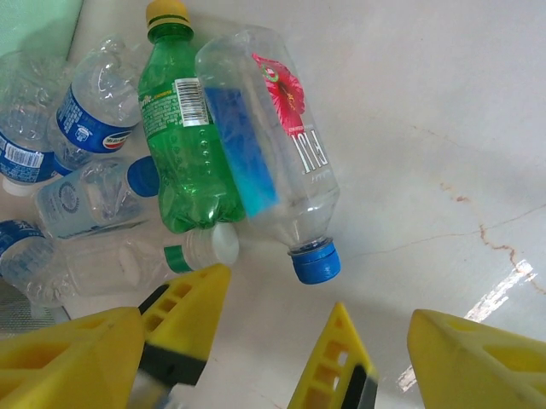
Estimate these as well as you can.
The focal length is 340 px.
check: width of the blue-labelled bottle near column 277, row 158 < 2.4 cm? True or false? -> false
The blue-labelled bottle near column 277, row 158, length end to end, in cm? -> 15.6 cm
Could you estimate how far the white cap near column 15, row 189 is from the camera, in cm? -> 36.6 cm
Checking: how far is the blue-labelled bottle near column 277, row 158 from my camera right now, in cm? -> 19.2 cm
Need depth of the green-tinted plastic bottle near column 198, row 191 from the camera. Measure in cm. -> 21.8 cm
